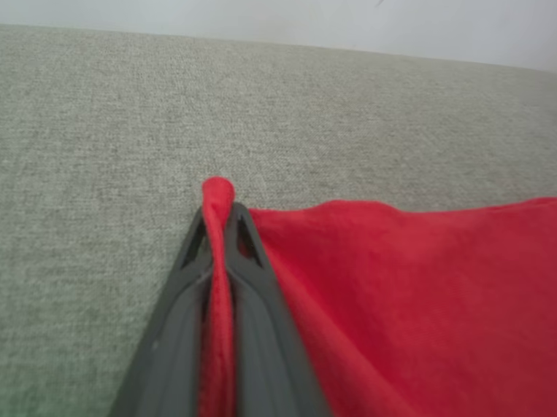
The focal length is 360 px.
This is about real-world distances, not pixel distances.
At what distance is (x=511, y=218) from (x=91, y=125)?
0.515ft

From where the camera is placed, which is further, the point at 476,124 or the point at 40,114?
the point at 476,124

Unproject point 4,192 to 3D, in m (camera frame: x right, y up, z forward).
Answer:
(-0.076, 0.004, 0.085)

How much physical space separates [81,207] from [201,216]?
0.034 m

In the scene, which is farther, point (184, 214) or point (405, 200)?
point (405, 200)

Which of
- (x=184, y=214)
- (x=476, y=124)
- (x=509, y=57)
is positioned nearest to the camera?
(x=184, y=214)

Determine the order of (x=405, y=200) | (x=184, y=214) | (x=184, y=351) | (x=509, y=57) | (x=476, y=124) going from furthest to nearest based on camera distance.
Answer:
1. (x=509, y=57)
2. (x=476, y=124)
3. (x=405, y=200)
4. (x=184, y=214)
5. (x=184, y=351)

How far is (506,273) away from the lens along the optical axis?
124 mm

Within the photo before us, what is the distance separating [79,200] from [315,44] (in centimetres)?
37.2

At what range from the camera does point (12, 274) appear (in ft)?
0.237

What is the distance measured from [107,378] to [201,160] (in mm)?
72

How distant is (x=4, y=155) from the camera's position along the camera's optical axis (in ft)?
0.307

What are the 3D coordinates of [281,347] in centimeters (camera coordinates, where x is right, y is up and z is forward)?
(0.0, -2.6, 6.6)

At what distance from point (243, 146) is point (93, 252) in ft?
0.218

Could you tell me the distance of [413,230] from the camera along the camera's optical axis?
0.123m

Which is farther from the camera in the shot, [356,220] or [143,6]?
[143,6]

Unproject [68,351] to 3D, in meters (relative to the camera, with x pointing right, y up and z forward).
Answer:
(-0.043, -0.030, 0.067)

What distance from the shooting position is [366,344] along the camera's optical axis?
0.094 metres

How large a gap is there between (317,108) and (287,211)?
0.233ft

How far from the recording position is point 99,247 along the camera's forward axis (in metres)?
0.084

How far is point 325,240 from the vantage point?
0.108 m

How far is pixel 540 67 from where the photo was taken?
0.527 m

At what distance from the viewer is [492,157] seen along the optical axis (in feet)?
0.572
